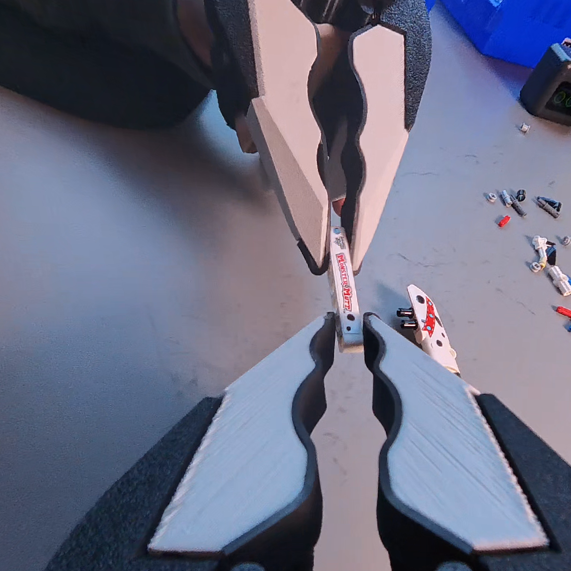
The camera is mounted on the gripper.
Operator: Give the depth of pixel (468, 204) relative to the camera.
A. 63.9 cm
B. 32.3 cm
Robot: B
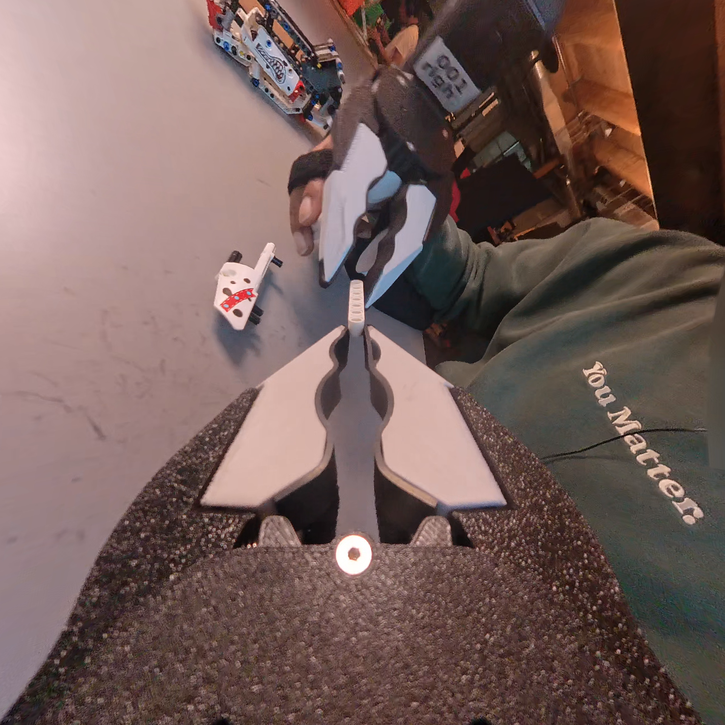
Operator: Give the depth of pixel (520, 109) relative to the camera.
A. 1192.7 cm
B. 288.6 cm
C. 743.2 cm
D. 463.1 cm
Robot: D
